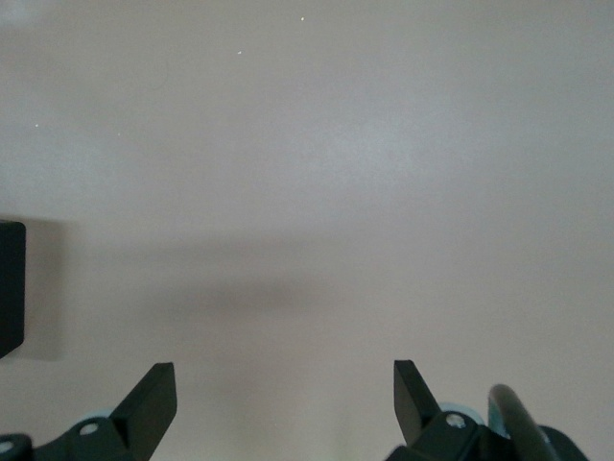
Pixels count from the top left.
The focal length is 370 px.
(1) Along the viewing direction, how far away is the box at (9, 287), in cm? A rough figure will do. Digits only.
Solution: 61
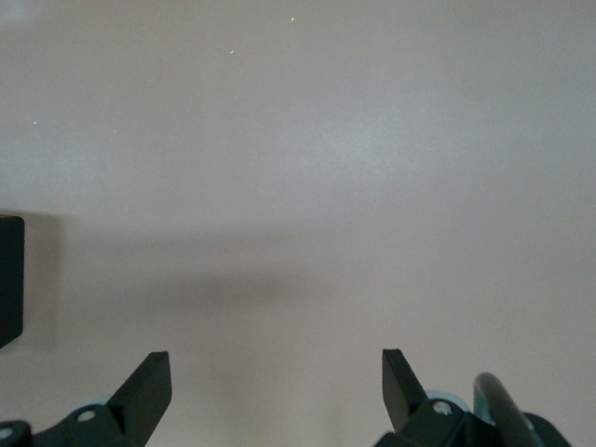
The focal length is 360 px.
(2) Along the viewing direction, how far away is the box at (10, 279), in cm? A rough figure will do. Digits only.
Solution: 62
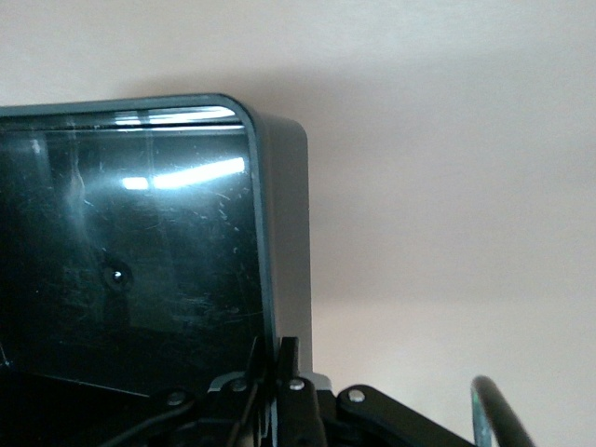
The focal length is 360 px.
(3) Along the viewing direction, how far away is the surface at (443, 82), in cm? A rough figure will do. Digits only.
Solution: 32
